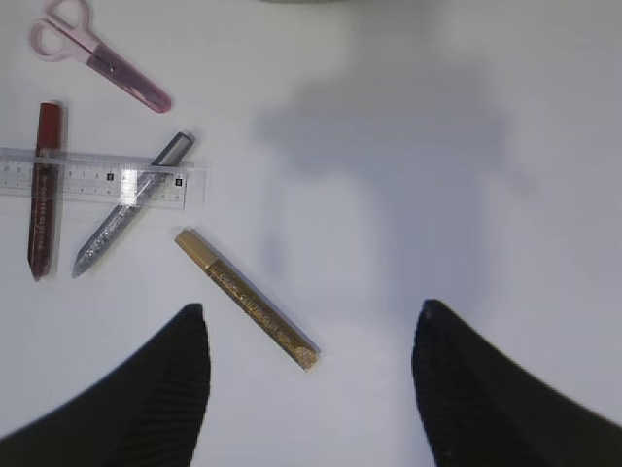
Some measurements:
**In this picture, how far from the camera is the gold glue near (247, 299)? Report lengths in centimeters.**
33.0 cm

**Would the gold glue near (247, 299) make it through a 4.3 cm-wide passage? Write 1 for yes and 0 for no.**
1

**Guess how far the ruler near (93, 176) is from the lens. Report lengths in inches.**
13.4 in

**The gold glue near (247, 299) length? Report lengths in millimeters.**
132 mm

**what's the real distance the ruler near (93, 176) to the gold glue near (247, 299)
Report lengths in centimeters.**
14.0 cm

